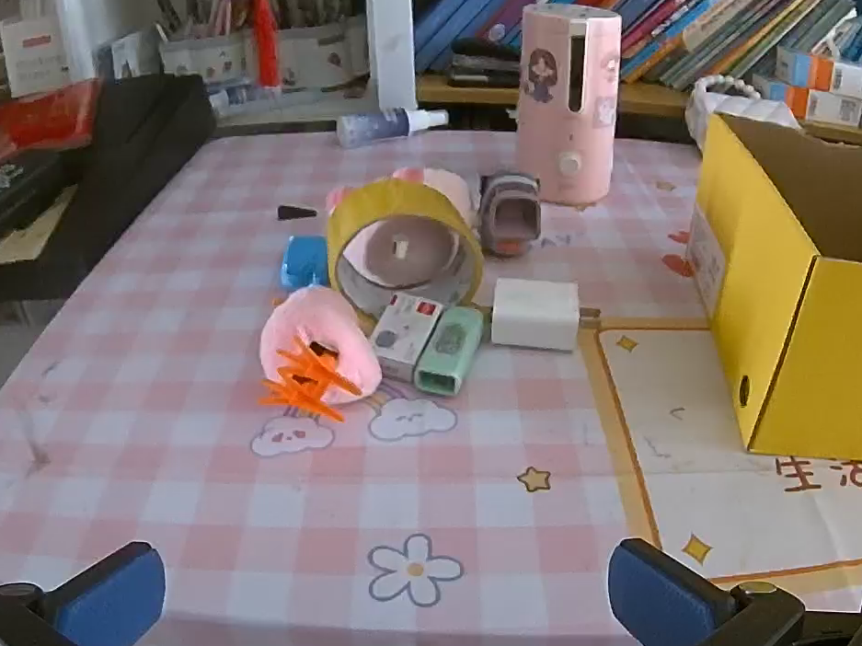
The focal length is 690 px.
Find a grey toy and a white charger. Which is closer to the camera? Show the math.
Grey toy: pixel (509, 212), depth ≈ 46.6 cm
White charger: pixel (534, 315), depth ≈ 39.4 cm
Compare the depths: 39.4 < 46.6
Answer: white charger
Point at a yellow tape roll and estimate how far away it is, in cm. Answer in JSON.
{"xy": [406, 248], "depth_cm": 40.6}
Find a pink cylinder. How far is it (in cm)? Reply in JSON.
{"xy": [567, 106], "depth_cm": 50.9}
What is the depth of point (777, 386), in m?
0.30
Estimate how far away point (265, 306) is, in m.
0.46
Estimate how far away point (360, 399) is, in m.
0.38
